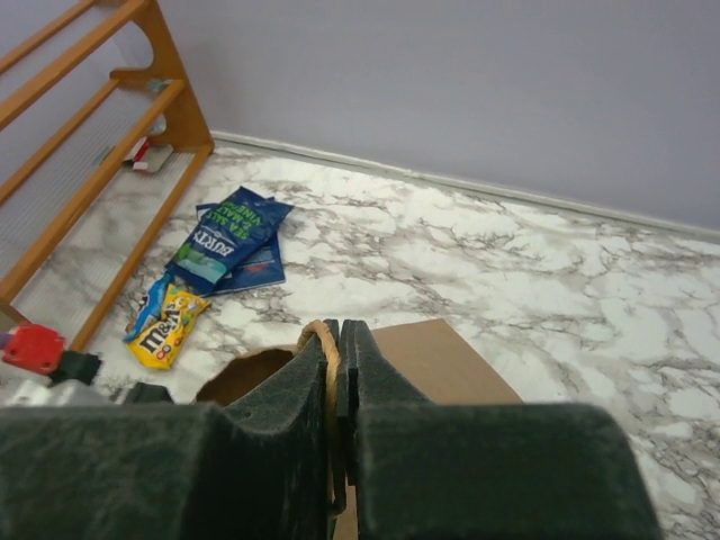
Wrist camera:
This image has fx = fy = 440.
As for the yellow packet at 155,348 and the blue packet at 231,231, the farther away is the blue packet.
